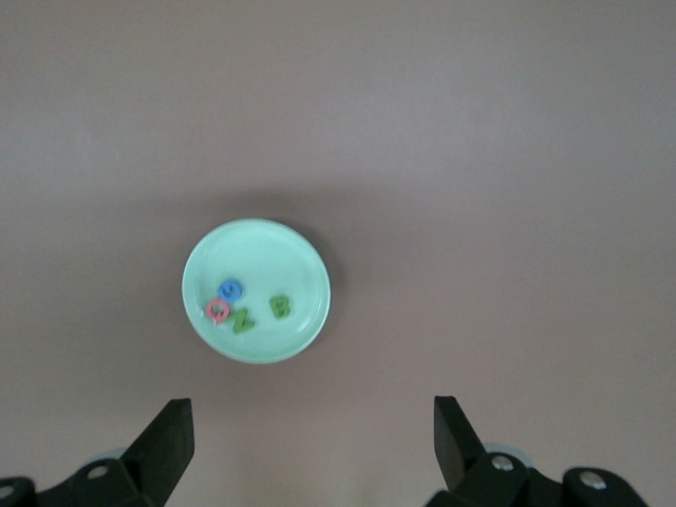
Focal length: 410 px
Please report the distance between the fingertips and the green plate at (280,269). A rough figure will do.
Approximately 404 mm.
